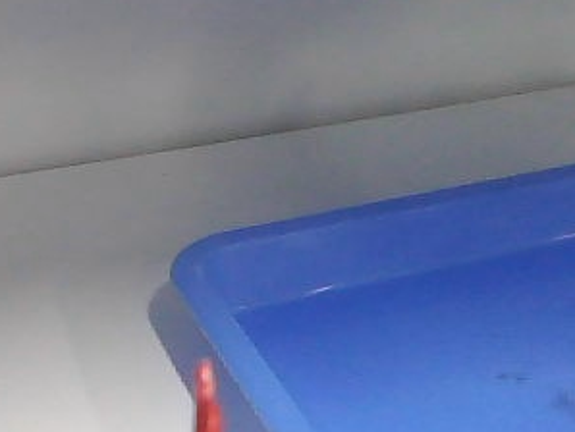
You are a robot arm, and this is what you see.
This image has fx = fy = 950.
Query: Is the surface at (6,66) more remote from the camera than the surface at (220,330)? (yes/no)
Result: yes
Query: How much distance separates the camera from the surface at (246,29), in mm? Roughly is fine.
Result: 588
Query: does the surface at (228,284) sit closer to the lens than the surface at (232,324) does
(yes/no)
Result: no
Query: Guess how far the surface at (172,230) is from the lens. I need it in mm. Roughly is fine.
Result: 490
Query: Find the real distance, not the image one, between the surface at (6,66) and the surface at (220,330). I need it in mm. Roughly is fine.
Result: 266
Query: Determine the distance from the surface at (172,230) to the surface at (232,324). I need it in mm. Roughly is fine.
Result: 149
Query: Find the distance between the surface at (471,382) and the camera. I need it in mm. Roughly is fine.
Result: 369
